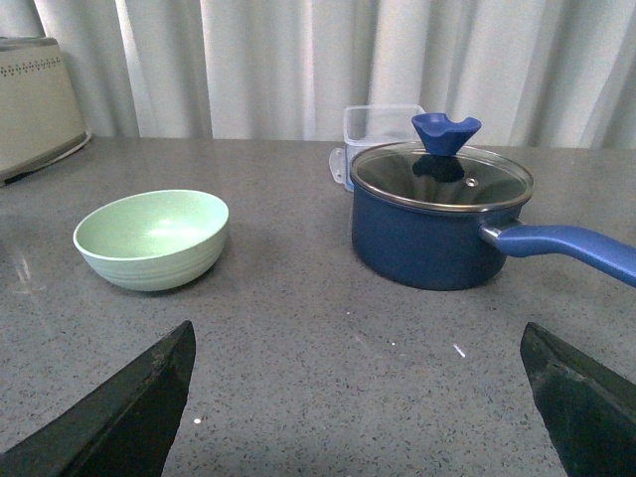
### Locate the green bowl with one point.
(152,239)

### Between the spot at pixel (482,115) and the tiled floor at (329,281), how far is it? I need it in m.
no tiled floor visible

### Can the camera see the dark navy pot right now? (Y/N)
Y

